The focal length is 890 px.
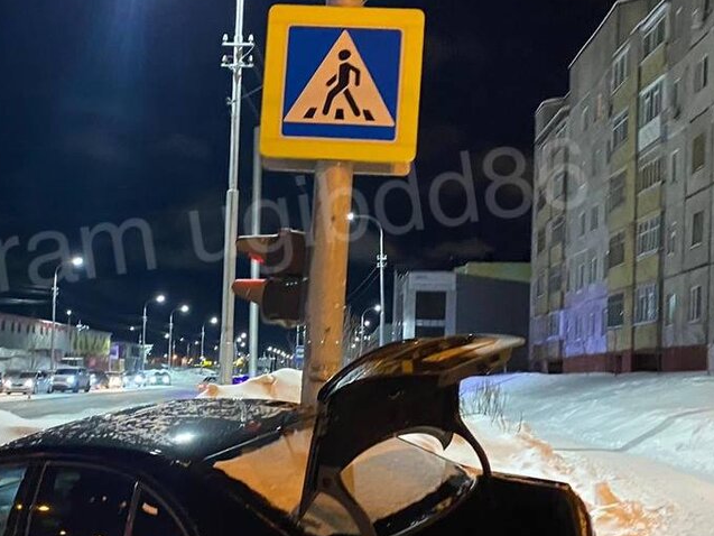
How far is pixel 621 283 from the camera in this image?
134ft

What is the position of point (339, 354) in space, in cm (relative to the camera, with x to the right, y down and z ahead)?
(-11, 51, 521)

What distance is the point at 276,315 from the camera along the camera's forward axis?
5.56 m

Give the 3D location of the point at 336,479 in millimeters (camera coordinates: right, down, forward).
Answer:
(-75, 791, 3279)

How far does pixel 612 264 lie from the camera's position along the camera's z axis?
138 ft

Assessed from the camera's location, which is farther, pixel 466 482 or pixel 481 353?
pixel 466 482

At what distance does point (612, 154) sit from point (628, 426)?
2723 centimetres

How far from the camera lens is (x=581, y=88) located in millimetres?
48164

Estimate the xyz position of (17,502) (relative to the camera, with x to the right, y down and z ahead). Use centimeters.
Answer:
(-145, 100, 360)

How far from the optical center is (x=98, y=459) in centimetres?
352

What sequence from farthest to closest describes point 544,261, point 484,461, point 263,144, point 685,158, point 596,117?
point 544,261 > point 596,117 > point 685,158 > point 263,144 > point 484,461

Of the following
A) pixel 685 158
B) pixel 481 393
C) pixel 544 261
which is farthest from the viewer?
pixel 544 261

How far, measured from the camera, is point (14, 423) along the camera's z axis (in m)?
10.5

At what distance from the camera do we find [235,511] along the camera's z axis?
10.5 ft

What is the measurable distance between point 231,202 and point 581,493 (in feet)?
41.7

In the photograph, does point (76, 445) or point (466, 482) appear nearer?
point (76, 445)

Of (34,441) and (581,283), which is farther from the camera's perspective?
(581,283)

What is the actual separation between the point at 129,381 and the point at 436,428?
230ft

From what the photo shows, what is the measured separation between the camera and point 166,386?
66865 mm

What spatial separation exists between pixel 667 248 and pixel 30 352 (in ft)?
169

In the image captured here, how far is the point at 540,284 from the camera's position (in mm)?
54802

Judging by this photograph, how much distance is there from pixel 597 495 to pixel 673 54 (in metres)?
31.6

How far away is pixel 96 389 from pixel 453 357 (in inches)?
2242
